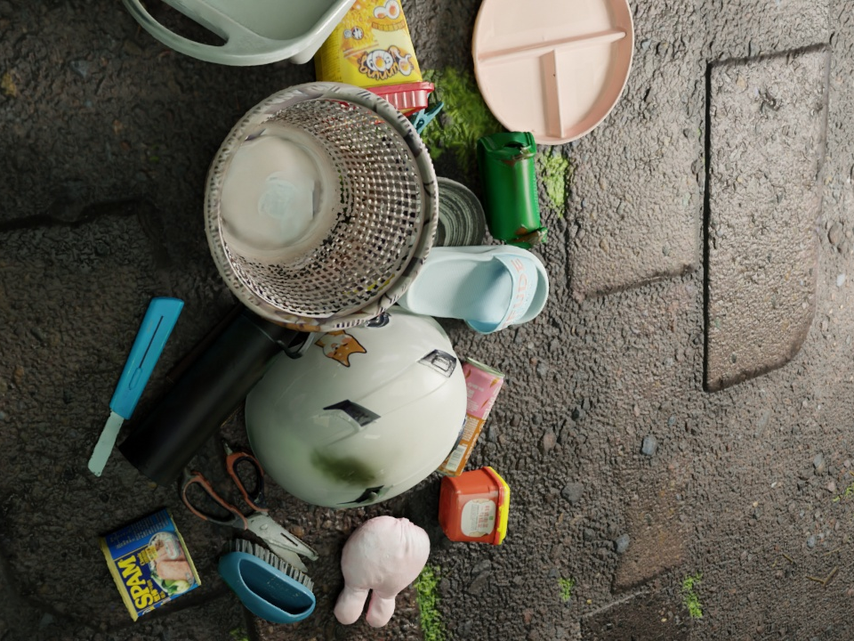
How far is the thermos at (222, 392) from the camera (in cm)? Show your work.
Edges: (271, 322), (134, 467)
Real size across the line of sight ≈ 21.3 cm
Size in pixels = √((271 − 134)² + (467 − 322)²) = 199 px
Focal length ≈ 820 px
Depth = focal length × real size / size in pixels = 820 × 21.3 / 199 = 87.8 cm
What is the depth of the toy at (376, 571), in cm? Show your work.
Edges: (408, 519), (341, 623)
Real size across the line of sight ≈ 16.2 cm
Size in pixels = √((408 − 341)² + (623 − 519)²) = 124 px
Depth = focal length × real size / size in pixels = 820 × 16.2 / 124 = 107.1 cm
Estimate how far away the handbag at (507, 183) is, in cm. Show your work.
Edges: (504, 132), (519, 246)
Real size across the line of sight ≈ 13.6 cm
Size in pixels = √((519 − 504)² + (246 − 132)²) = 115 px
Depth = focal length × real size / size in pixels = 820 × 13.6 / 115 = 97.0 cm
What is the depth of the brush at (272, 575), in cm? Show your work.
Edges: (221, 555), (310, 614)
Real size across the line of sight ≈ 12.9 cm
Size in pixels = √((310 − 221)² + (614 − 555)²) = 107 px
Depth = focal length × real size / size in pixels = 820 × 12.9 / 107 = 98.9 cm
